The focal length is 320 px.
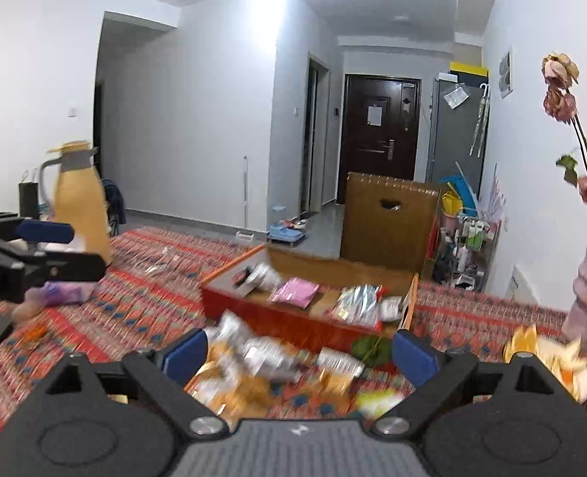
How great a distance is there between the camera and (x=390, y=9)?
9.143 ft

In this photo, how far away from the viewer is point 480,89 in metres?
2.299

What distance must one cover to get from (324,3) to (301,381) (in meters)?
3.837

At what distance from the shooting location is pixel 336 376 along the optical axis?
1.196 ft

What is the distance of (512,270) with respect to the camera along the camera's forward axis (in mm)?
1300

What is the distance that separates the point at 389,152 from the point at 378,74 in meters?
1.221

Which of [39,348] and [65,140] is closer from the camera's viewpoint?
[39,348]

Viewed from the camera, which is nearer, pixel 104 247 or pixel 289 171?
pixel 104 247

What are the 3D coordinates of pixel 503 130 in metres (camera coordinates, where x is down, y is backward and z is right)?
(-0.788, -1.777, 1.469)

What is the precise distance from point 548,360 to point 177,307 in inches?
24.39

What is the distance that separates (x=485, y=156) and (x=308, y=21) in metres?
2.405

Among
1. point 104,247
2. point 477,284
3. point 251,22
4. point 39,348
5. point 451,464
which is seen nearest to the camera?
point 451,464

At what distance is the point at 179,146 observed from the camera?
3223 mm

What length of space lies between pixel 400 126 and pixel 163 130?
3.213 m

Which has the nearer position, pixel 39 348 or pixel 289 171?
pixel 39 348

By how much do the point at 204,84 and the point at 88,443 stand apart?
3.417m

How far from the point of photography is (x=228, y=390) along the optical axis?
13.39 inches

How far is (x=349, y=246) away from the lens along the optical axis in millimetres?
1300

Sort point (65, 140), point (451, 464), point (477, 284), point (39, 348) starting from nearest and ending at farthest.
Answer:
point (451, 464) → point (39, 348) → point (477, 284) → point (65, 140)

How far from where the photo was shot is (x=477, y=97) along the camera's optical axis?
2.335 m

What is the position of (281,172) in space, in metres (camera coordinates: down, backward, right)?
(-0.674, -3.183, -0.123)

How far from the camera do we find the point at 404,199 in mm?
1202

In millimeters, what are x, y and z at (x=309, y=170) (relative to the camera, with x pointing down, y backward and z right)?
(-860, -3949, 201)
